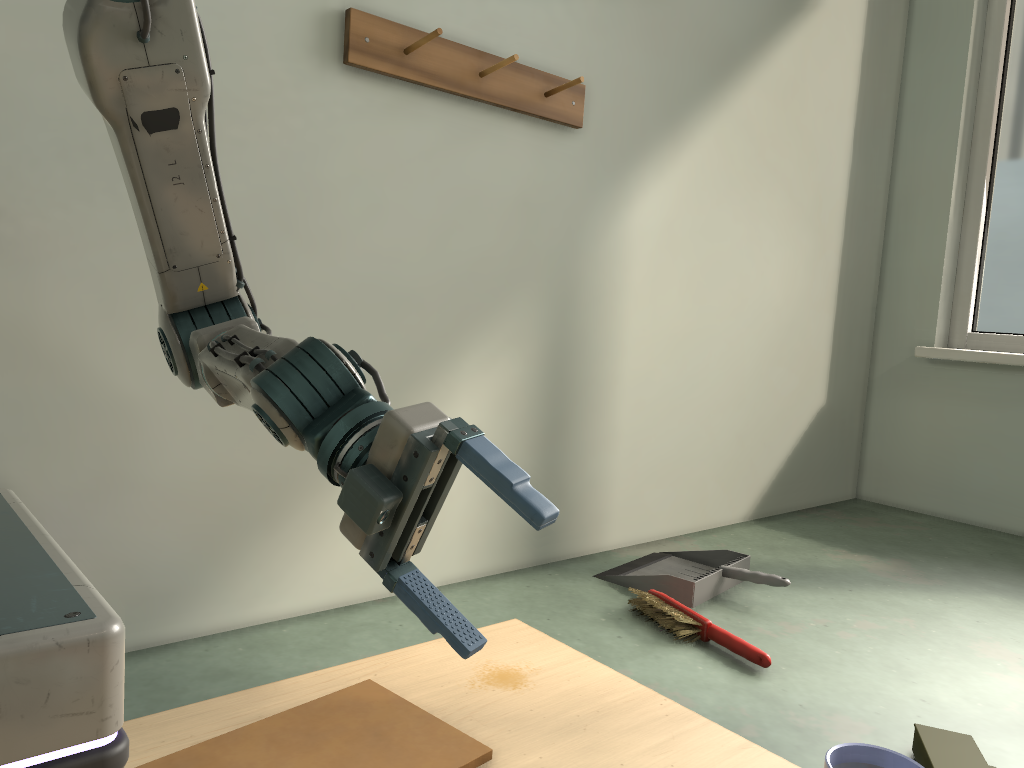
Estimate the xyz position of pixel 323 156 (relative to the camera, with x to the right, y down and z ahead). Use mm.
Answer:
(-285, -345, 1201)

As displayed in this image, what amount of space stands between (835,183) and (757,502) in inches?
35.14

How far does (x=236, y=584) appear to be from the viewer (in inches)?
46.83

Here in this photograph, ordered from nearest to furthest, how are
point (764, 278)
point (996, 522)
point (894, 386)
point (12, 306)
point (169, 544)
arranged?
point (12, 306), point (169, 544), point (764, 278), point (996, 522), point (894, 386)

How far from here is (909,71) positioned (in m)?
2.310

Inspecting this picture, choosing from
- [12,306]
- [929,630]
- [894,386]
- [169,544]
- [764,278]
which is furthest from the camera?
[894,386]

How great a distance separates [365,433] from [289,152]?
0.754m

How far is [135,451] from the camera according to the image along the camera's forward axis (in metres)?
1.075

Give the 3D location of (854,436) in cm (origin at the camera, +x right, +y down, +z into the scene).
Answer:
(103.5, 15.9, 239.7)

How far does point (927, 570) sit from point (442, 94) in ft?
4.662

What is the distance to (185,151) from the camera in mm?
771

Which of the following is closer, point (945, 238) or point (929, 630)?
point (929, 630)

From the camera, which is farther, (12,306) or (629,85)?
(629,85)

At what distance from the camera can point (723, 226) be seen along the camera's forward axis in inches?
73.23

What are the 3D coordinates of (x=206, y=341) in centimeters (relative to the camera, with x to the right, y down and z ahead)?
(-30.8, -4.3, 80.0)

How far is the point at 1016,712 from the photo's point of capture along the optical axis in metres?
1.097

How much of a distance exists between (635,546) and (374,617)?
701mm

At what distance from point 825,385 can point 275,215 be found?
1.665 m

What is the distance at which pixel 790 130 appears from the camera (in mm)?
1993

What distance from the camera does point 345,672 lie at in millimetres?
1064

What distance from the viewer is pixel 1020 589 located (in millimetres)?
1647

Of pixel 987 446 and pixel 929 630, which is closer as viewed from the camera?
pixel 929 630

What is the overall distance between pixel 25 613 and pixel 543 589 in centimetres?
100.3
